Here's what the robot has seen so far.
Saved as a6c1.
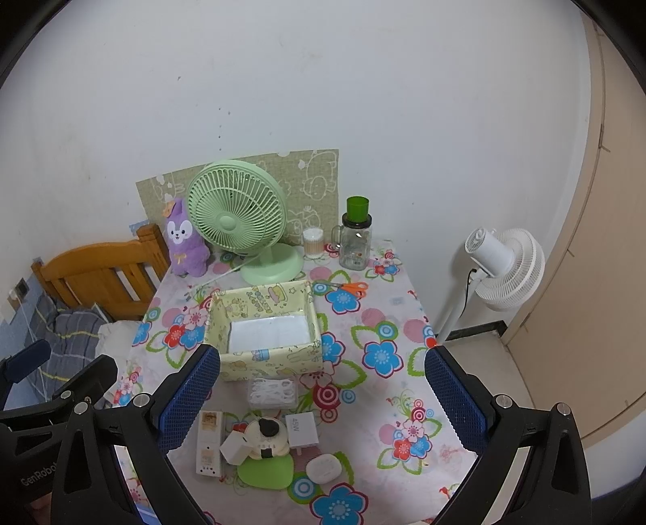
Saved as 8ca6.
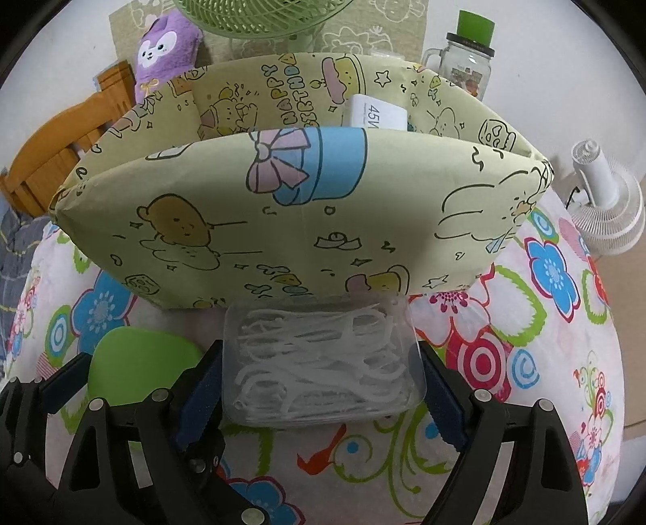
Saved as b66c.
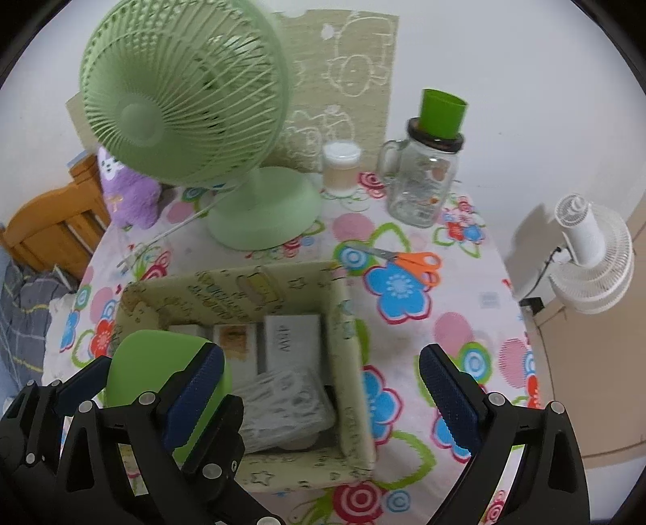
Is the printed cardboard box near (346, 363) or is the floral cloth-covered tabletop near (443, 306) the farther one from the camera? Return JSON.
{"value": "floral cloth-covered tabletop"}

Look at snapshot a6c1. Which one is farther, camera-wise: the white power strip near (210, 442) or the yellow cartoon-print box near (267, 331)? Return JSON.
{"value": "yellow cartoon-print box"}

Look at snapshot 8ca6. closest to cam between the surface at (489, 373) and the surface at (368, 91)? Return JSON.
{"value": "surface at (489, 373)"}

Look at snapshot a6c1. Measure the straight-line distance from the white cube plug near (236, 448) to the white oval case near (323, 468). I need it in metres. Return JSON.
{"value_m": 0.133}

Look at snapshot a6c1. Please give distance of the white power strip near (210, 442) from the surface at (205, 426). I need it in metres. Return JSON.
{"value_m": 0.031}

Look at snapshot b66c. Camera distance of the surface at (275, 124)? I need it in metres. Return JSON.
{"value_m": 0.160}

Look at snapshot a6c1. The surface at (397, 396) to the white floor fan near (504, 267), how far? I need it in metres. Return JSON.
{"value_m": 0.544}

